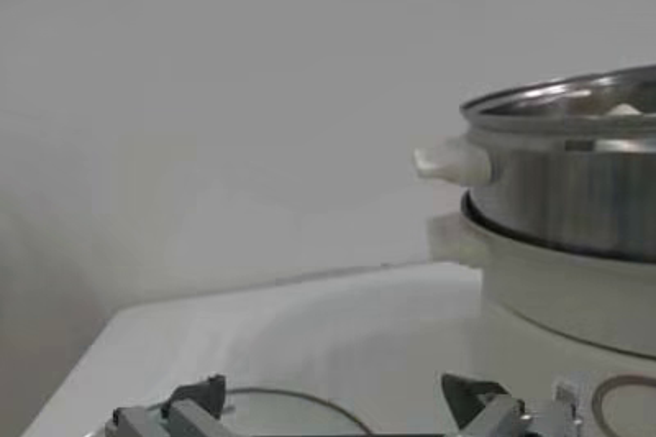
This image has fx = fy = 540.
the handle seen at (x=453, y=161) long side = 50 millimeters
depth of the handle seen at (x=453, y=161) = 347 millimeters
